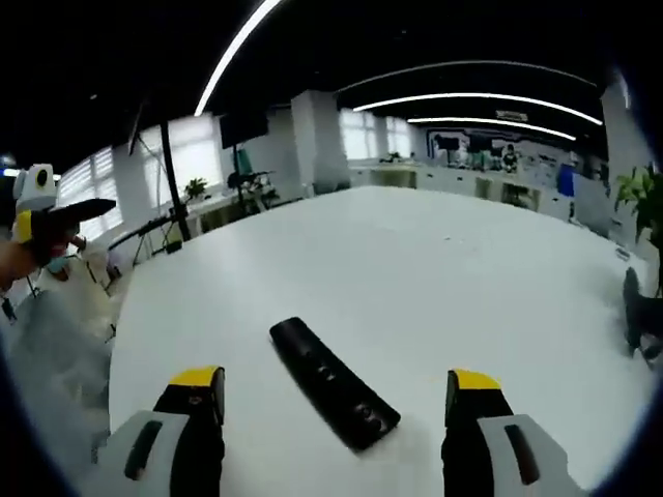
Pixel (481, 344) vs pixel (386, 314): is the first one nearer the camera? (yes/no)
yes
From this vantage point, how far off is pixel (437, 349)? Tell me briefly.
Somewhere near 18.6 centimetres.
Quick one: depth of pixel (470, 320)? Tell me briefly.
Pixel (470, 320) sits about 20.8 centimetres away.
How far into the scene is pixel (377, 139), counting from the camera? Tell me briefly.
Roughly 408.2 centimetres from the viewpoint.
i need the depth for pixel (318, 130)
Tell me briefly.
Approximately 251.6 centimetres.
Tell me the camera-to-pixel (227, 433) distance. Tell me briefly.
Around 12.4 centimetres.
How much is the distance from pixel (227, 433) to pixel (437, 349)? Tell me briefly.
Best guess: 20.8 centimetres.
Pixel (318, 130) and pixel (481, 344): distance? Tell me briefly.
Around 298.9 centimetres, point to point.
